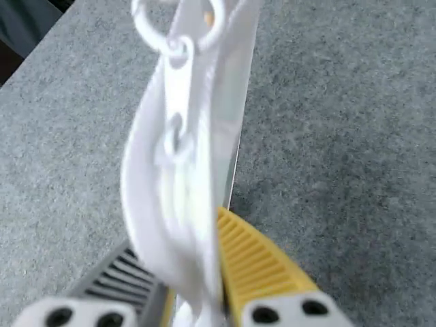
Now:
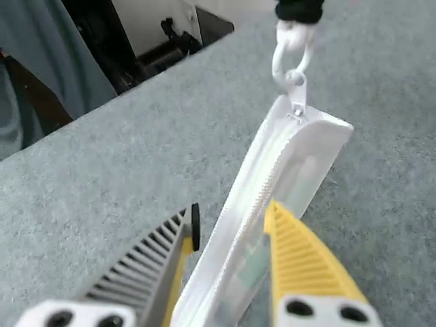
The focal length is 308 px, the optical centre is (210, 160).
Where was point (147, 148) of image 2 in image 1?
[106, 78]
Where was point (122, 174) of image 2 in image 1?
[89, 116]
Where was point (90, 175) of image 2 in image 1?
[55, 127]
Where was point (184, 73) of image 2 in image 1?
out of view
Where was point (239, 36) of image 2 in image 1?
out of view
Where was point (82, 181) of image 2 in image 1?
[49, 136]
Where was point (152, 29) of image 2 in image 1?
out of view
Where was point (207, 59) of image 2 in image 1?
out of view
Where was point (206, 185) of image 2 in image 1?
hidden
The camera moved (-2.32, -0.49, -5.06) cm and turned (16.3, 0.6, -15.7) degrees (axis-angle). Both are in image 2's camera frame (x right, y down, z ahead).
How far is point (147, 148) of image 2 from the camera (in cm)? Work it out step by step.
Same point in image 1: (106, 78)
Lens distortion: small
Corrected for the turn = (106, 78) rotated by (-16.3, -0.6, 15.7) degrees = (121, 142)
Shift in x = 121 − 147 = -26 px
Pixels from centre = 121 − 210 = -89 px
Depth = (focal length × move right − pixels from centre × move ahead) ÷ shift = (308 × (-2.32) − (-89) × (-5.06)) ÷ (-26) = (-714.56 − 450.34) ÷ (-26) = -1164.9 ÷ (-26) = 44.8 cm
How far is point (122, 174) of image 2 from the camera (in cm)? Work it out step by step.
Same point in image 1: (89, 116)
Lens distortion: small
Corrected for the turn = (89, 116) rotated by (-16.3, -0.6, 15.7) degrees = (91, 172)
Shift in x = 91 − 122 = -31 px
Pixels from centre = 91 − 210 = -119 px
Depth = (focal length × move right − pixels from centre × move ahead) ÷ shift = (308 × (-2.32) − (-119) × (-5.06)) ÷ (-31) = (-714.56 − 602.14) ÷ (-31) = -1316.7 ÷ (-31) = 42.5 cm
